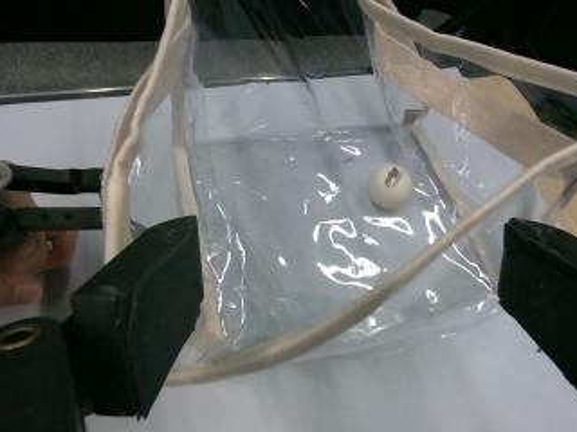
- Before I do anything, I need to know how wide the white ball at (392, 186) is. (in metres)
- Looks like 0.041 m.
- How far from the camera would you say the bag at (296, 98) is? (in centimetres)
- I'd estimate 40.9 cm.
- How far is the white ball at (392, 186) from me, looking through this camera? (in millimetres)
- That's 373 mm.
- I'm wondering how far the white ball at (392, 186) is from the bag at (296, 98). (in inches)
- 5.4 in
